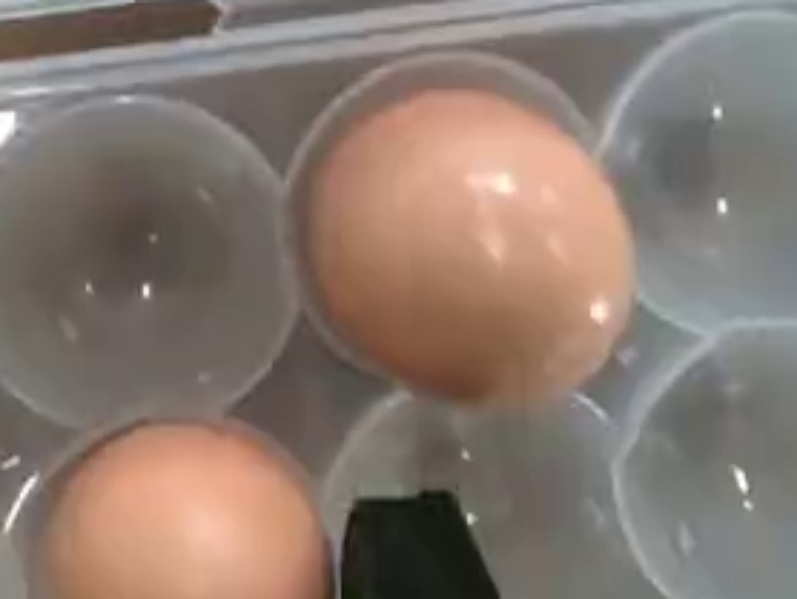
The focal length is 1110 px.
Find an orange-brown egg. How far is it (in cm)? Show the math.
Position in the image: (465, 233)
Edges: (305, 246), (632, 246)
Apparent span = 632 - 305 = 327 px
Actual span: about 4.4 cm
Distance from the camera = focal length * actual span / apparent span = 1110 * 4.4 / 327 = 14.9 cm
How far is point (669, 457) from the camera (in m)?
0.17
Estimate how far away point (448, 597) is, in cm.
11.0
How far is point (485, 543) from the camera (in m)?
0.18
